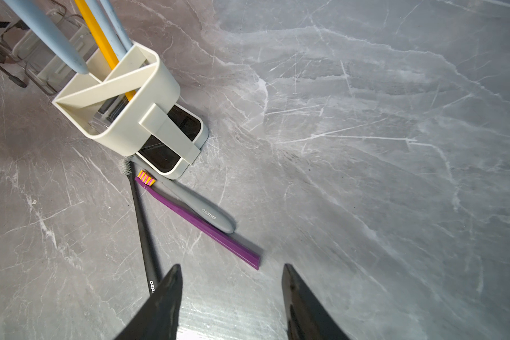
Question: What distance is the black toothbrush at (142, 229) from the camera at in cm?
Answer: 22.7 cm, roughly.

Question: Must the end effector translate rightward to align with the grey toothbrush at (201, 205)?
Answer: no

Question: How far off is the purple toothbrush at (201, 223) from whoever took this picture in cm?
Answer: The depth is 20.9 cm.

Question: pointing line of jaws within 5 cm of the purple toothbrush at (201, 223)
Answer: no

Question: For pointing straight at the toothbrush holder at (154, 85), is the needed shift up or down in the camera frame?
Answer: Camera frame says up.

